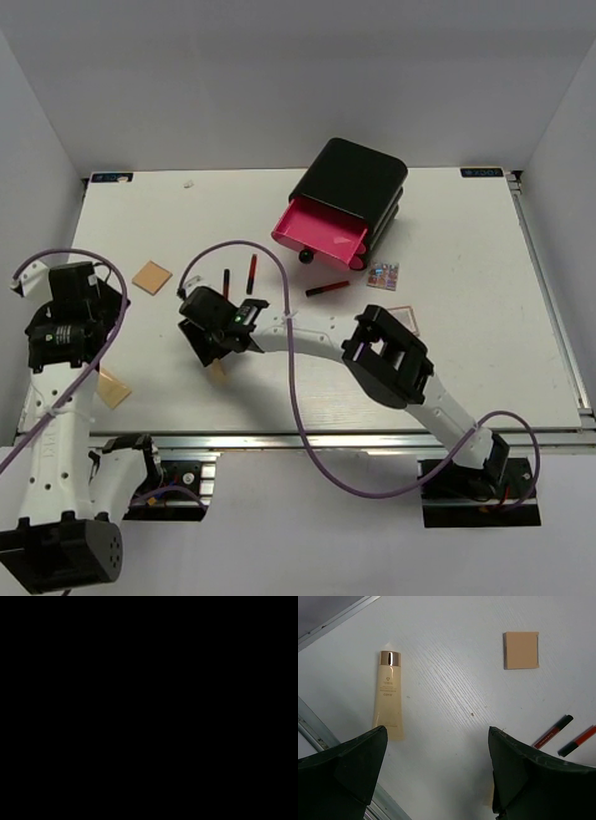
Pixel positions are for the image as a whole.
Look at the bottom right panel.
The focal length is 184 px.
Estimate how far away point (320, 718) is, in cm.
29.0
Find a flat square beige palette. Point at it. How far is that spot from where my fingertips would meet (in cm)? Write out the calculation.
Where the fingertips would meet: pixel (436, 730), depth: about 14.9 cm
Flat square beige palette: pixel (521, 649), depth: about 33.7 cm
Forward = object depth - fingertip depth = 33.7 - 14.9 = 18.8 cm
Right of the fingertips: about 15.1 cm
Down from the fingertips: about -12.9 cm
Distance = sqrt(forward^2 + right^2 + down^2) = sqrt(18.8^2 + 15.1^2 + (-12.9)^2) = 27.3 cm
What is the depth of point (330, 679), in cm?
28.8
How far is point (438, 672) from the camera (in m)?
0.320
